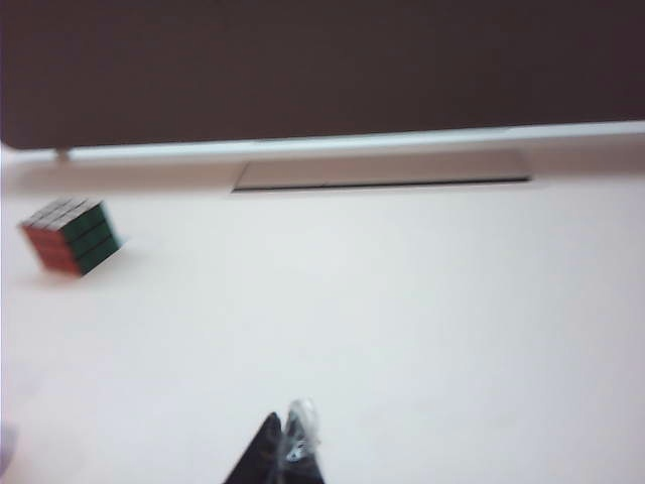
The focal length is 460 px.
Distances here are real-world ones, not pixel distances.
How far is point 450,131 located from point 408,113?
0.068 meters

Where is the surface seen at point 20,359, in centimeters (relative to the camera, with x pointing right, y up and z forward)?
(-25.2, -9.7, 37.6)

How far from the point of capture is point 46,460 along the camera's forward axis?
0.296 m

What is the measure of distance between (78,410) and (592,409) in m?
0.348

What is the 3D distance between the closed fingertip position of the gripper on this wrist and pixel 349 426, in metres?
0.221

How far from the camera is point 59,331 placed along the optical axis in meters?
0.401

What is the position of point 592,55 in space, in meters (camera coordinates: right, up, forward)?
(0.335, 0.234, 0.584)

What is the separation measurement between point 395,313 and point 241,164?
1.259 feet

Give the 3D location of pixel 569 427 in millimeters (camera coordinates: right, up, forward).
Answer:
(149, -115, 284)

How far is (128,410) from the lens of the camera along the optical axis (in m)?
0.324

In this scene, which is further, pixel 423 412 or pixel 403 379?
pixel 403 379

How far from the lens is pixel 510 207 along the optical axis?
50.9 centimetres

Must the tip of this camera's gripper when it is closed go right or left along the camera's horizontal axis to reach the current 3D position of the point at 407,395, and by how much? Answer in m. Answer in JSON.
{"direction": "right", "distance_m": 0.063}

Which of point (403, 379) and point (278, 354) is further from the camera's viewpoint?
point (278, 354)

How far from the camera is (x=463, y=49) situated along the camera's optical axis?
1.945 ft

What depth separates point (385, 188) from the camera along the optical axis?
1.877 feet

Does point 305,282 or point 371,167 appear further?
point 371,167

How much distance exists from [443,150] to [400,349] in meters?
0.385

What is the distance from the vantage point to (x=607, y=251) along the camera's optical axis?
1.403 feet

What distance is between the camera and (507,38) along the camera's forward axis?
581 mm

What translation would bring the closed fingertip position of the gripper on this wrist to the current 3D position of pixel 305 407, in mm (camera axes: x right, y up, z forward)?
(-6, -77, 218)

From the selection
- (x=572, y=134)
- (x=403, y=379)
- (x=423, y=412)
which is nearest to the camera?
(x=423, y=412)

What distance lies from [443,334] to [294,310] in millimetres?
126

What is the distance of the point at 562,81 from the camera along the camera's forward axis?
1.987 feet

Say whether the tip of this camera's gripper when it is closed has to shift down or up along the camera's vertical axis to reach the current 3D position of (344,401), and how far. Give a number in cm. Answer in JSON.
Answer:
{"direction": "down", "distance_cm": 7.3}

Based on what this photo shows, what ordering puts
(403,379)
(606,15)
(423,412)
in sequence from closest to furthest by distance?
1. (423,412)
2. (403,379)
3. (606,15)

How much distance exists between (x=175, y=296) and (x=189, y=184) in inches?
9.83
